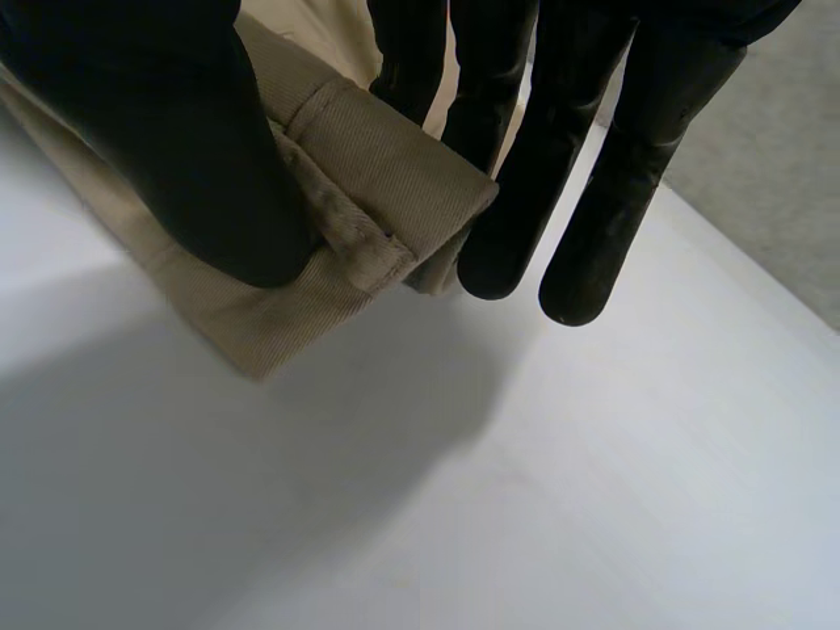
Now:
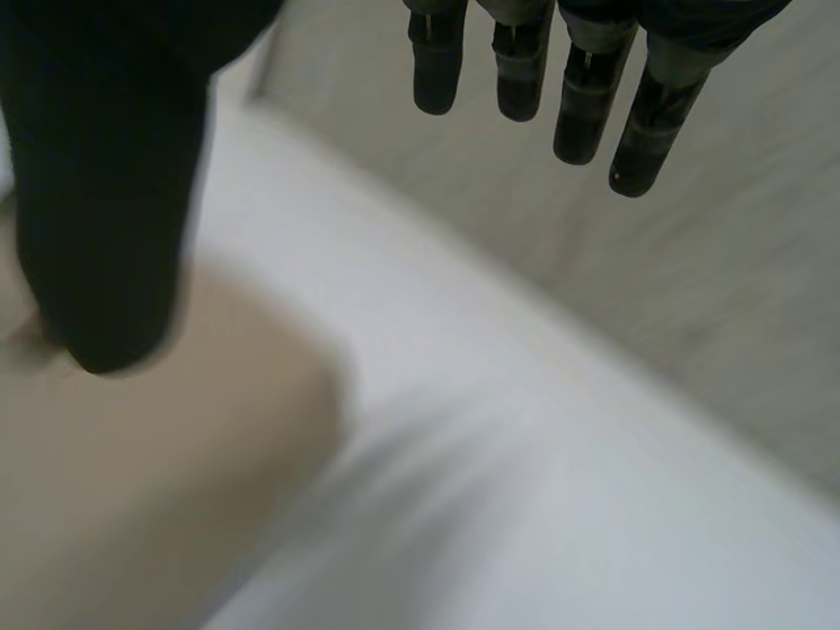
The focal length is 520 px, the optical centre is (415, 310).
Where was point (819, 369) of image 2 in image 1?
[751, 148]
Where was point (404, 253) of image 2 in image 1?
out of view
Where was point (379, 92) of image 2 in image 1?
out of view
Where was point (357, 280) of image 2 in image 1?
out of view
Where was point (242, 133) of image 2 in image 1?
out of view
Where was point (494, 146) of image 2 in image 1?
out of view
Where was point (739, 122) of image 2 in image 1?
out of view
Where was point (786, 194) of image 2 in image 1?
out of view
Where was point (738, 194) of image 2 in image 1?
out of view
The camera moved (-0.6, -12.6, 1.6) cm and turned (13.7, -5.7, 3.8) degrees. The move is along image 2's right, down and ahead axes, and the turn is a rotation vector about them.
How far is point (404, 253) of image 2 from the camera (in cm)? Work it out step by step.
Match in image 1: out of view, so can't triangulate
Estimated depth ≈ 52.8 cm
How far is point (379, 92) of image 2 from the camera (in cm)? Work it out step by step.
Match in image 1: out of view, so can't triangulate
Estimated depth ≈ 77.1 cm
